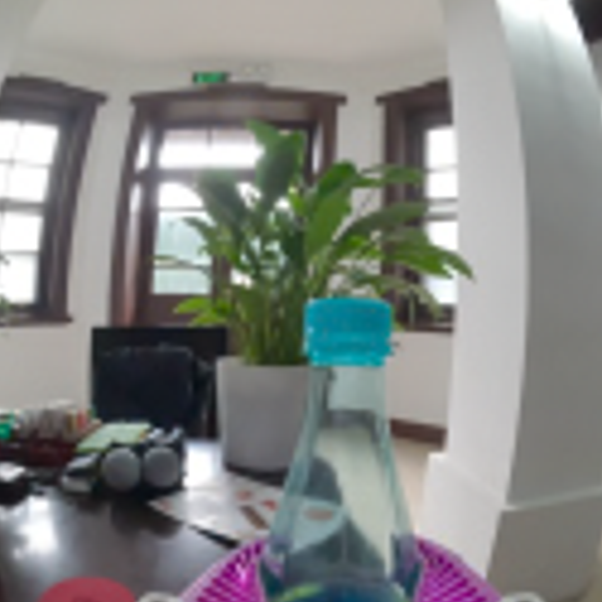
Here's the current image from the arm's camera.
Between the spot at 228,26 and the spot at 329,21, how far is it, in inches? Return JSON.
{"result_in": 30.1}
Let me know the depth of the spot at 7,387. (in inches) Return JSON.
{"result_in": 108.9}
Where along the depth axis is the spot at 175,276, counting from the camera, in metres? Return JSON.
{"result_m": 3.797}
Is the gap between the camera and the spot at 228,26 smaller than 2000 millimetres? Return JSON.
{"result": false}
